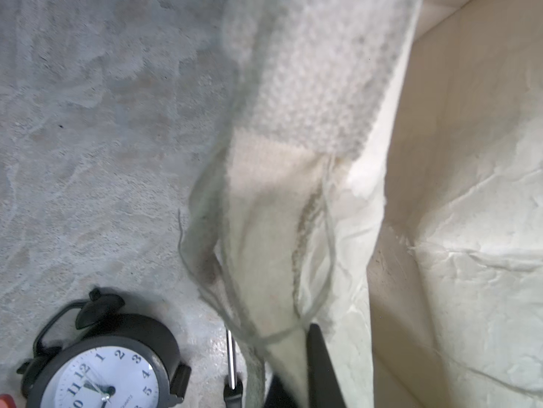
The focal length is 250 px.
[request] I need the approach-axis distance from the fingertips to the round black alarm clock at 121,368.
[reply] Roughly 7.1 cm ahead of the tips.
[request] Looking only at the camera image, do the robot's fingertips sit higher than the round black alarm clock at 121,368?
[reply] Yes.
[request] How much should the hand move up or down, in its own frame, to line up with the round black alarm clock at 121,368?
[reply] It's 14.0 cm down in the gripper's frame.
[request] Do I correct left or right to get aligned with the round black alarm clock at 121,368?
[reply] That's left.
